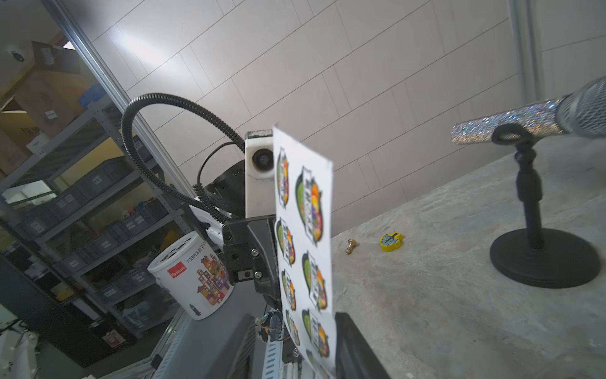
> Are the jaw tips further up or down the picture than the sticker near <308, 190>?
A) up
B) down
B) down
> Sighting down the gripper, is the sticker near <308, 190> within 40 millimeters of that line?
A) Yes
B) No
B) No
